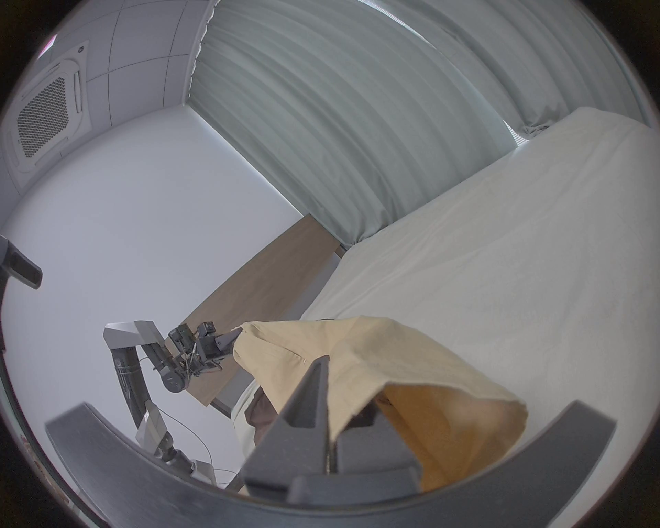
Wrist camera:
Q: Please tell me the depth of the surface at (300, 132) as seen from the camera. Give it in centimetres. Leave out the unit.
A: 109.9
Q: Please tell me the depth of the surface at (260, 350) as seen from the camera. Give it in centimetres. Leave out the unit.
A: 20.1
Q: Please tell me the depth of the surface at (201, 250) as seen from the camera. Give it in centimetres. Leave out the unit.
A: 102.2
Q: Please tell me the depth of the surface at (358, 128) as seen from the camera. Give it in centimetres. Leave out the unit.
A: 91.9
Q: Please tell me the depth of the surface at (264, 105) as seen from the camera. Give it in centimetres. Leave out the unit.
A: 102.9
